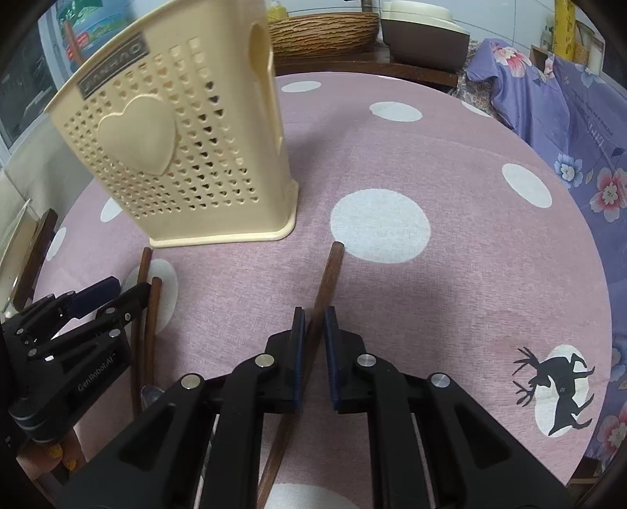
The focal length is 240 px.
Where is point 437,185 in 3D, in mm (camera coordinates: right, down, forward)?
(104, -58, 178)

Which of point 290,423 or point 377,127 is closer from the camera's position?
point 290,423

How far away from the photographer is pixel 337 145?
22.3 cm

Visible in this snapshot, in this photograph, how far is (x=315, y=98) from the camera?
1.013ft

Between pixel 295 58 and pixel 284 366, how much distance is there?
2.468 feet

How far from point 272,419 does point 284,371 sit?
5.3cm

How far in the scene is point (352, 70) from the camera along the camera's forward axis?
1.562 ft

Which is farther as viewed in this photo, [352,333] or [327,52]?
[327,52]

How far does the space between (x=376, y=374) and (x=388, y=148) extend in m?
0.209

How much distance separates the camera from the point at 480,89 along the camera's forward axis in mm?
399

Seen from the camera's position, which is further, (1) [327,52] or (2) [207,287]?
(1) [327,52]

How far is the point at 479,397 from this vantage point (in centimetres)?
9.0

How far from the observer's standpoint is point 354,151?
0.214 meters

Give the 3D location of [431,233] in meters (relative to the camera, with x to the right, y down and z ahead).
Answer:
(0.081, -0.014, 0.153)

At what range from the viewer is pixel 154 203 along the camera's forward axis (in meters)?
0.138

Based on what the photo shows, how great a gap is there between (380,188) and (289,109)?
20.6 centimetres

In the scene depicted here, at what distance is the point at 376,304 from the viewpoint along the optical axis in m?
0.131

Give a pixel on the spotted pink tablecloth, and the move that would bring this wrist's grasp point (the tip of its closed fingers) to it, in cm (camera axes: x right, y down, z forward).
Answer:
(450, 165), offset (12.9, -12.1, 6.3)
